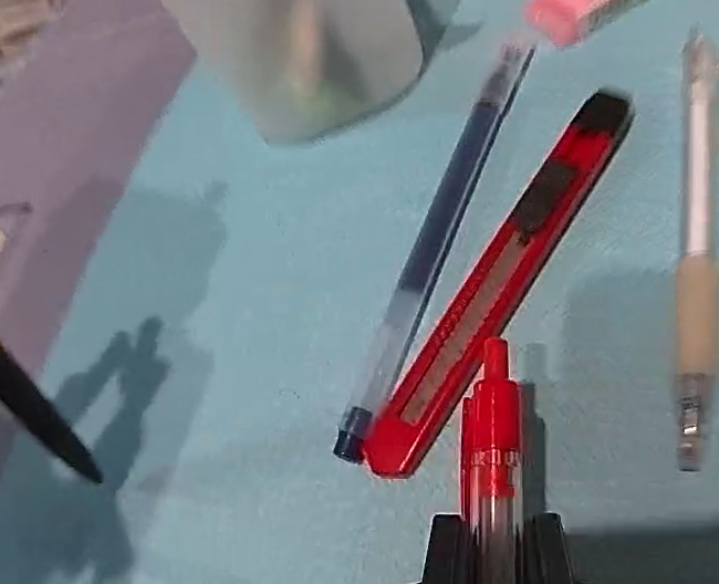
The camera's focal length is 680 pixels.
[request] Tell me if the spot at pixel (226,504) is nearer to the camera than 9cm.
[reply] Nope
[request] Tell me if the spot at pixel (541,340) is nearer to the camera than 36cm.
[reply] Yep
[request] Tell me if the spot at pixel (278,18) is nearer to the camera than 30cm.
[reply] Yep
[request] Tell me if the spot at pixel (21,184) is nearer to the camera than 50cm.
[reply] Yep
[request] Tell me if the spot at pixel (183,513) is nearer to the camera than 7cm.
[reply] Nope
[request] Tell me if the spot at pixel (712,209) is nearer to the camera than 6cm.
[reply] Nope
